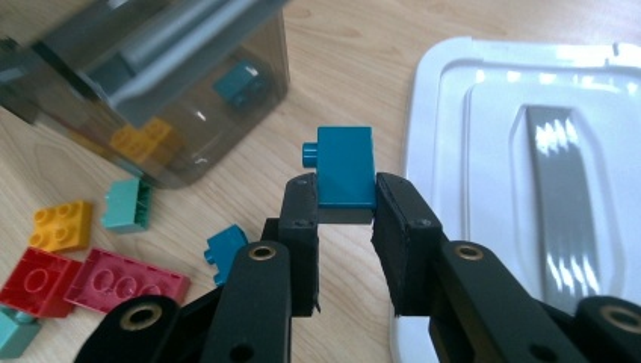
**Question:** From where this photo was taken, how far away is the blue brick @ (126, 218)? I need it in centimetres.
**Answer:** 20.0

